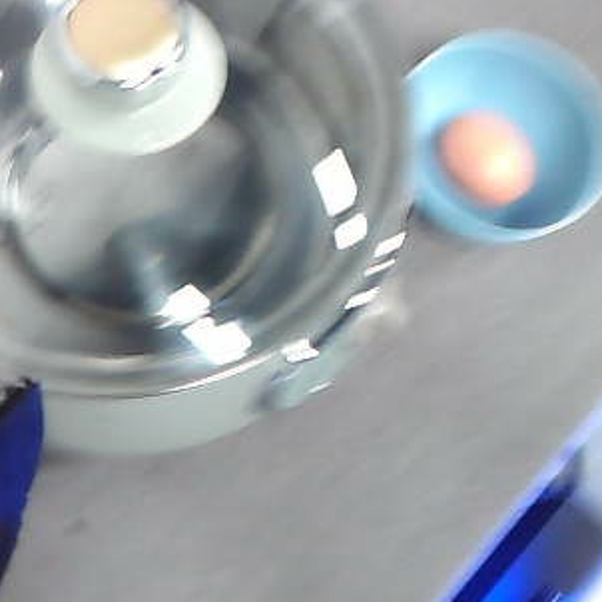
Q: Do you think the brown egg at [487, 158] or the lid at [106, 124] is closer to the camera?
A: The lid is closer to the camera.
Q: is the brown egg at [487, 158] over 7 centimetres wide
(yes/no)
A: No.
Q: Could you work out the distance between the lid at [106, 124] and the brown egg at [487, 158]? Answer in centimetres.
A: Close to 24.3 centimetres.
